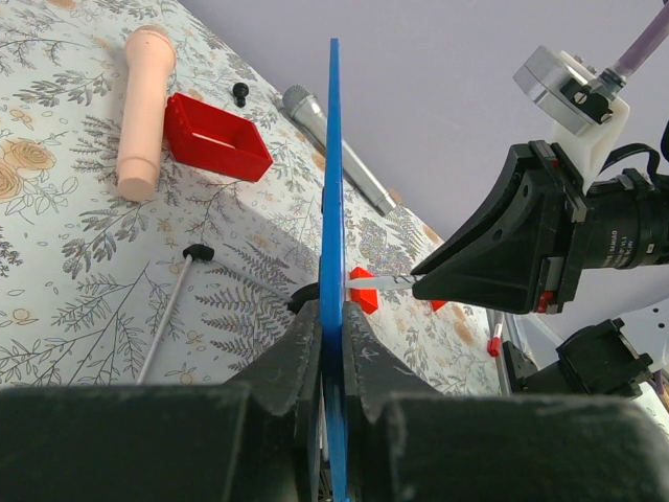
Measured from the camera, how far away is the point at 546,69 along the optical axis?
0.23 meters

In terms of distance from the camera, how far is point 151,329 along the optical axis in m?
0.28

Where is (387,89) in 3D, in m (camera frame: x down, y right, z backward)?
(-0.258, 0.085, -0.719)

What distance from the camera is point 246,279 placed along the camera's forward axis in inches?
14.90

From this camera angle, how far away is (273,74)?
731mm

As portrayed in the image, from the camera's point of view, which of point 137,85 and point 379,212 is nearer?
point 137,85

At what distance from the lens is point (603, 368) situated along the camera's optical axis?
0.50 m

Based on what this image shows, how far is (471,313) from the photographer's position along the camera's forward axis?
26.13 inches

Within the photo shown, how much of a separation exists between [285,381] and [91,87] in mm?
421

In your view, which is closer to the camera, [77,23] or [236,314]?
[236,314]

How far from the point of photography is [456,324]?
0.60m

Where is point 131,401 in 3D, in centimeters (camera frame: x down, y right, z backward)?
(1.1, -1.5, -3.3)

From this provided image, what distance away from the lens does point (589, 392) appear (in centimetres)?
51.0

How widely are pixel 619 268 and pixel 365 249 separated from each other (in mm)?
316

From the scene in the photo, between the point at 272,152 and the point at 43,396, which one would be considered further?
the point at 272,152

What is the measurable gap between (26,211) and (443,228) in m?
0.66

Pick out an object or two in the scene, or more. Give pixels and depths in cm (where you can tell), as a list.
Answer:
- peach cylinder (142,105): 38.4 cm
- red tray (215,136)

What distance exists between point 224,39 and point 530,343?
704 millimetres
